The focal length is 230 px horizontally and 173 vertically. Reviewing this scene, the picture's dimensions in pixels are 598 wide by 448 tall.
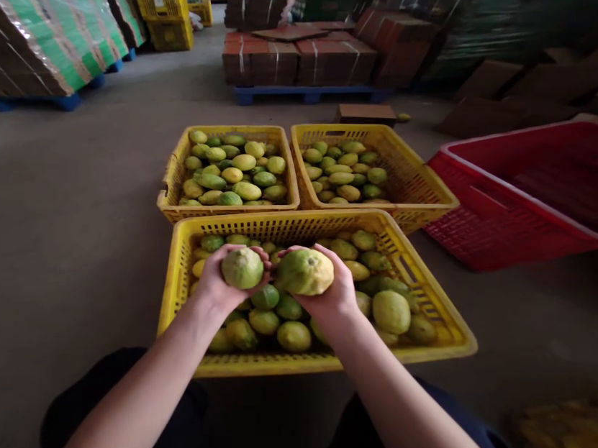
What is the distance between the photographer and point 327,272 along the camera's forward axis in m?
0.281

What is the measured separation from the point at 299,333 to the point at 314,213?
316 millimetres

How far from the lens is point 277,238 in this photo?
0.657 metres

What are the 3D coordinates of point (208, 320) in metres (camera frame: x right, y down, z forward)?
(-0.103, 0.145, 0.257)

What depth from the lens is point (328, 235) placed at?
2.278 ft

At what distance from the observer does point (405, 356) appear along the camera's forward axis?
415mm

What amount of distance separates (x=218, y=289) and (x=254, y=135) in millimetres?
762

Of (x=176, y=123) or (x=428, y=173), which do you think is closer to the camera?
(x=428, y=173)

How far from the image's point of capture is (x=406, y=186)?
32.27 inches

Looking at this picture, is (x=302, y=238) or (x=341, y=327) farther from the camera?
(x=302, y=238)

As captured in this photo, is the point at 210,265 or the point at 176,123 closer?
the point at 210,265

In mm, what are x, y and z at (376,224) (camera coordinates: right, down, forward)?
(179, -2, 617)

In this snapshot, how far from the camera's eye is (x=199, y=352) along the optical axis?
0.254 metres

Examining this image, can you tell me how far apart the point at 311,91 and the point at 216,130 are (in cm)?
95.1

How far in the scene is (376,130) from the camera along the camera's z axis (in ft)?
2.819

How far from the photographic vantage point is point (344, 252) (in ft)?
1.945

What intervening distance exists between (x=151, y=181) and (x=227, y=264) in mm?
870

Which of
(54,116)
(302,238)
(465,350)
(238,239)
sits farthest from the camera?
(54,116)

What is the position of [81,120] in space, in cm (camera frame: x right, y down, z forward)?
(-129.1, -82.1, 104.1)

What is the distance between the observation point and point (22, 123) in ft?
2.975

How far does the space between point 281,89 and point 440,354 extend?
159.9cm

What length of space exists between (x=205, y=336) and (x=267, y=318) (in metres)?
0.260

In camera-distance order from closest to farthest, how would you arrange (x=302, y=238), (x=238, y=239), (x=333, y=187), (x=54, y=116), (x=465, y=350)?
(x=465, y=350) < (x=238, y=239) < (x=302, y=238) < (x=333, y=187) < (x=54, y=116)
